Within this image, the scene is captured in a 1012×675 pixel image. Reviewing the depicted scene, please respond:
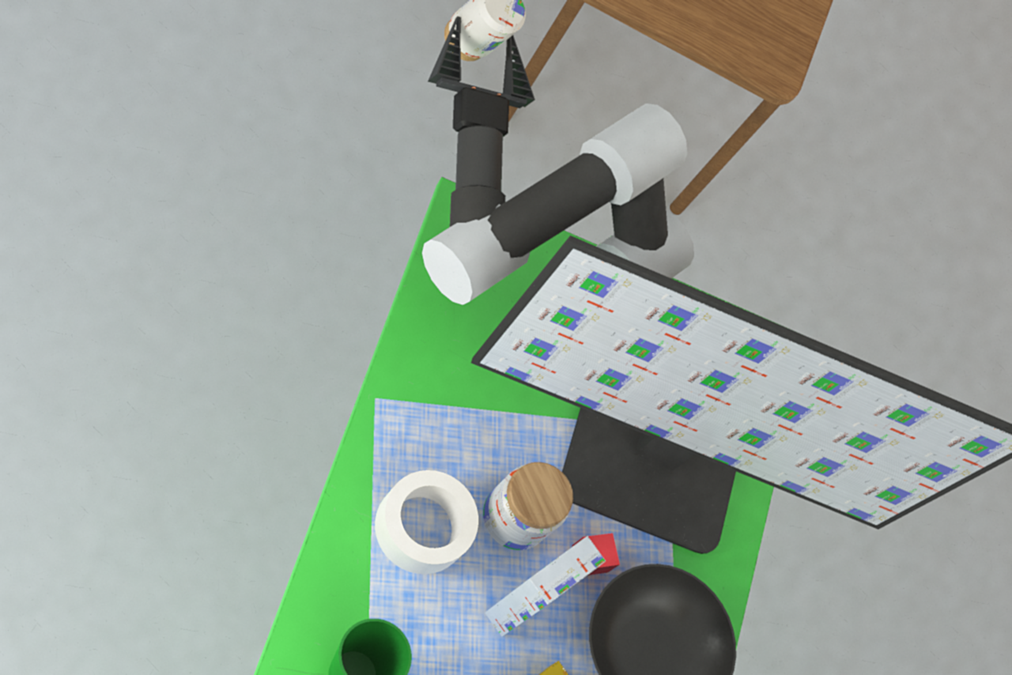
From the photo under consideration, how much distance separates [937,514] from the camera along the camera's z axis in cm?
311.8

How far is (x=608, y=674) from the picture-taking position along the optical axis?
194.3 cm

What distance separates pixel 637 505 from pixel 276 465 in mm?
890

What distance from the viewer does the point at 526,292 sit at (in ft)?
5.83

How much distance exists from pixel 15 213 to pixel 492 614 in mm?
1290

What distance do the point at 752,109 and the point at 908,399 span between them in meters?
1.69

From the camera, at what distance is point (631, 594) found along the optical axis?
1992mm

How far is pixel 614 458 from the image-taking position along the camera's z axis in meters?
2.06

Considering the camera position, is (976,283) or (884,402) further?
(976,283)

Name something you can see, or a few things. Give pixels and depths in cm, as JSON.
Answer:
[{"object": "box", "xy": [545, 586], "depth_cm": 180.1}]

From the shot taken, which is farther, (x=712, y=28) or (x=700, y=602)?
(x=712, y=28)

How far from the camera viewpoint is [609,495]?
6.697 ft

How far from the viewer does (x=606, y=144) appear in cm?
183.2

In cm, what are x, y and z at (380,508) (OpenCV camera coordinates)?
(-14.7, 20.1, 193.1)

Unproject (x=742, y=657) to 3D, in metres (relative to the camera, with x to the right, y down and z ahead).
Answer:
(0.415, 0.561, 2.881)

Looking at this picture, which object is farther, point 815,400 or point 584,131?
point 584,131

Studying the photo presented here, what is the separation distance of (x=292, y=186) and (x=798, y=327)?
3.310 feet

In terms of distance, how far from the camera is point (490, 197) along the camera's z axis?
1.87 m
